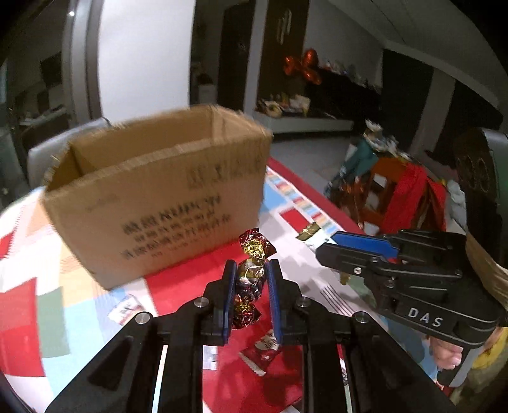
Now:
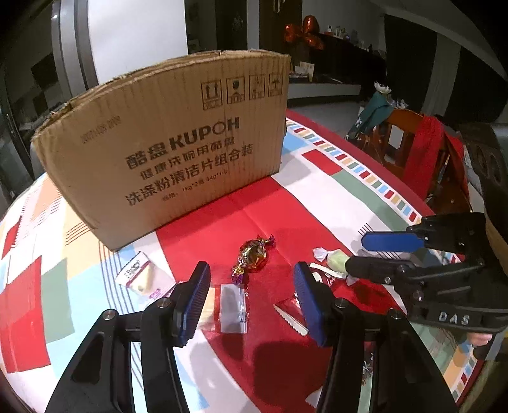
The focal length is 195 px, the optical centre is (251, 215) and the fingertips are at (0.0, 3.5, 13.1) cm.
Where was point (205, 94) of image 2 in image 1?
[191, 178]
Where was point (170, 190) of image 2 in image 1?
[158, 250]
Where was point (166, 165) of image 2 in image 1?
[155, 232]
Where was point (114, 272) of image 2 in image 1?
[107, 308]
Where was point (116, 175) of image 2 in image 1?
[113, 238]
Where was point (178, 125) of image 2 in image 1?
[166, 202]
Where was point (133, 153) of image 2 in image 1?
[128, 223]
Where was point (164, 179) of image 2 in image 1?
[154, 242]
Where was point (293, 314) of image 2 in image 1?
[254, 360]
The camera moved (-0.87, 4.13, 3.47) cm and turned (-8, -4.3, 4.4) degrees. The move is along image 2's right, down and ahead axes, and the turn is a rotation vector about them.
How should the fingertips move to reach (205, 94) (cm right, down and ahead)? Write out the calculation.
Match in image 1: (191, 178)
Lens distortion: too large to triangulate
Depth ≈ 12.6 cm
Right of the camera ≈ -3.5 cm
Down from the camera ≈ -9.3 cm
Offset = (right, down, depth) − fingertips = (-3.5, -9.3, 12.6) − (0.0, 3.5, 13.1) = (-3.5, -12.8, -0.5) cm
Between the fingers? no
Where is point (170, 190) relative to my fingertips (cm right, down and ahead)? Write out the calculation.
Match in image 1: (158, 250)
Lens distortion: too large to triangulate
Depth ≈ 17.3 cm
Right of the camera ≈ -7.7 cm
Down from the camera ≈ -2.4 cm
Offset = (right, down, depth) − fingertips = (-7.7, -2.4, 17.3) − (0.0, 3.5, 13.1) = (-7.7, -5.9, 4.2) cm
Between the fingers? no
